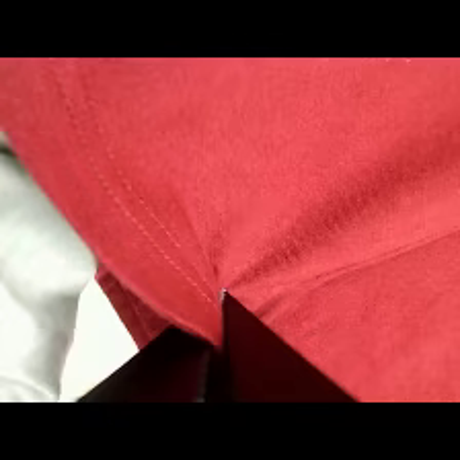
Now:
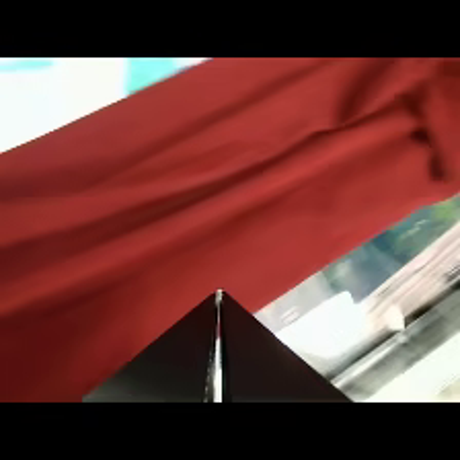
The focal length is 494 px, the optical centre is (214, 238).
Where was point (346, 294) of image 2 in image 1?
out of view
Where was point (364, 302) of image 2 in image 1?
out of view
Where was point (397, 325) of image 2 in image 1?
out of view
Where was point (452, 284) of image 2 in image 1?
out of view
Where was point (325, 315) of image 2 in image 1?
out of view
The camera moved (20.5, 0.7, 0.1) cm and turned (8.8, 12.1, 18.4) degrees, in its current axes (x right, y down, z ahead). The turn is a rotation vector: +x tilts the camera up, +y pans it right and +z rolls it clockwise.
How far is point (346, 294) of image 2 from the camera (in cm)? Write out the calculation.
Match in image 1: out of view, so can't triangulate
Depth by eye: about 35.1 cm
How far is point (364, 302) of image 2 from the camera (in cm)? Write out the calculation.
Match in image 1: out of view, so can't triangulate
Depth by eye: about 36.1 cm
